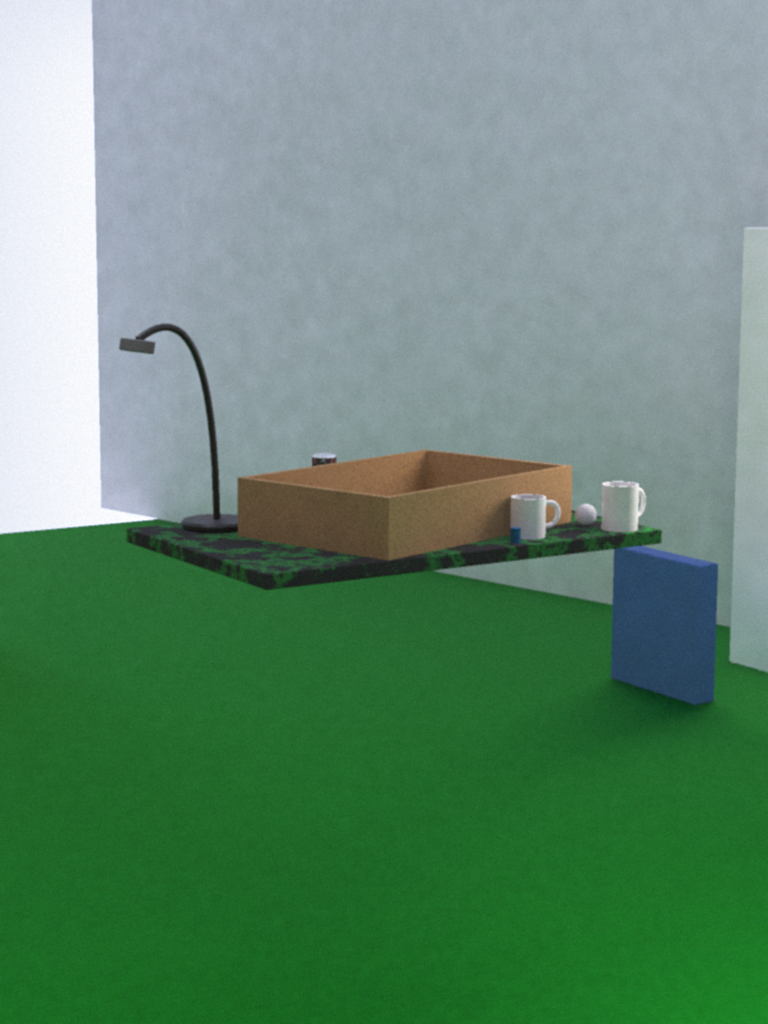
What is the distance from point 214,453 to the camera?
13.330 ft

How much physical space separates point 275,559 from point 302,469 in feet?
1.32

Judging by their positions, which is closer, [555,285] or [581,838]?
[581,838]

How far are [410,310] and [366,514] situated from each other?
393.2cm

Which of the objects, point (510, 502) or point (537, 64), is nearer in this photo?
point (510, 502)

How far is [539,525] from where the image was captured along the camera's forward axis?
3981 mm

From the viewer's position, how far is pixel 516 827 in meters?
4.58

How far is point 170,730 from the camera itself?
212.05 inches

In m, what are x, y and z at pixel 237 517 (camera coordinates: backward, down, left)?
(-4.118, 0.011, 0.306)

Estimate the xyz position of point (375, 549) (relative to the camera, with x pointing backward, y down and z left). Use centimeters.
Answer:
(-376.1, 7.1, 1.6)

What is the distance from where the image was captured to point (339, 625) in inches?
263.96

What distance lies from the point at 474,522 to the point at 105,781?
146.6cm

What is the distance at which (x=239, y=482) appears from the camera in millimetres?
3978

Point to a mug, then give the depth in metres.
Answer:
(532, 515), 3.971 metres

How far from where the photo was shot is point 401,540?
3766mm

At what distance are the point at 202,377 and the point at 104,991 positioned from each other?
1229 millimetres

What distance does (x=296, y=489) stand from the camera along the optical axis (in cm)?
387.7

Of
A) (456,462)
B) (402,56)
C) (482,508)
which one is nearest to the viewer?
(482,508)
